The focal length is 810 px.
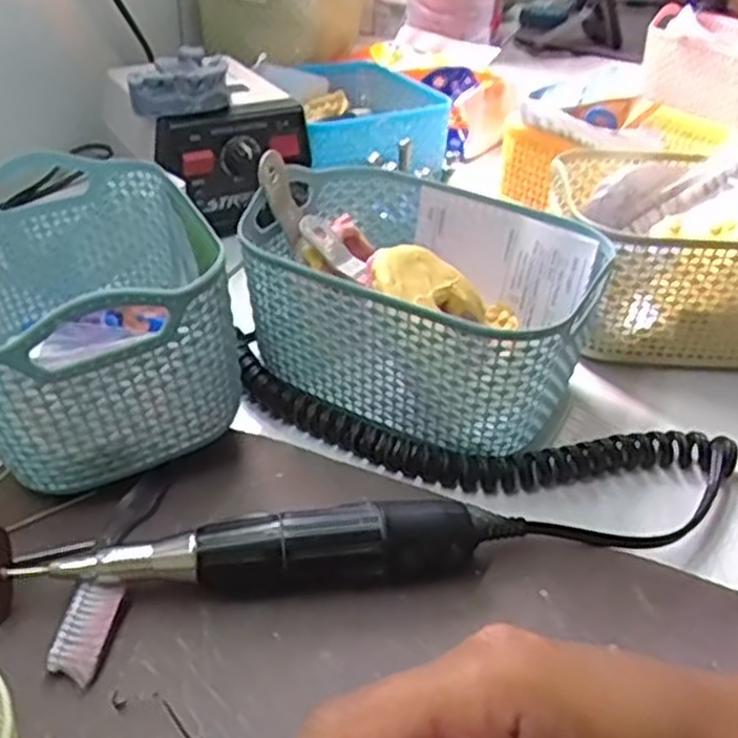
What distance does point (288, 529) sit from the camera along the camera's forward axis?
11.92 inches

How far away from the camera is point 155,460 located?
34.1 centimetres

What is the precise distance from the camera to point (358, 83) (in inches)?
27.36

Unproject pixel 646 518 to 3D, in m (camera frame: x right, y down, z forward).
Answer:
(0.125, 0.067, 0.362)

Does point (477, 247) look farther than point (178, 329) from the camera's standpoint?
Yes

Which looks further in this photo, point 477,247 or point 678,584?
point 477,247

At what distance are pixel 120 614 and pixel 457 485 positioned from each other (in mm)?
152

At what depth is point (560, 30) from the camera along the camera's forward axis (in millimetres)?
1069

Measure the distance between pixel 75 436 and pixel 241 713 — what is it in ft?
0.41

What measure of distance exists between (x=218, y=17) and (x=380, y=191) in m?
0.33

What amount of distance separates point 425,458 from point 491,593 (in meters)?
0.07

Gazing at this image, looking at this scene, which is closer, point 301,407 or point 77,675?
point 77,675

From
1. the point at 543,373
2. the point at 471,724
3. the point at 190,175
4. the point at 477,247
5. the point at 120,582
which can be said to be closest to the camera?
the point at 471,724

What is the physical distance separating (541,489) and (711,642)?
97 mm

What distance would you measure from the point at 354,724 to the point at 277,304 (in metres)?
0.23

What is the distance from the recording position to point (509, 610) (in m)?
0.31

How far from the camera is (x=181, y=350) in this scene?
317mm

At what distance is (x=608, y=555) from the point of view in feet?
1.07

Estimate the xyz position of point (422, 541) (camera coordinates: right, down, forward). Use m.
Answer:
(0.020, 0.065, 0.304)

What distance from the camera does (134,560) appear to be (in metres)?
0.30

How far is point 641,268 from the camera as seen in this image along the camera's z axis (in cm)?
40.4

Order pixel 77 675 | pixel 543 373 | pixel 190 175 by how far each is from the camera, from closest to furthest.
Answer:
pixel 77 675 < pixel 543 373 < pixel 190 175

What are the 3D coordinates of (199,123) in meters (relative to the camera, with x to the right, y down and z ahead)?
(-0.103, -0.150, 0.496)
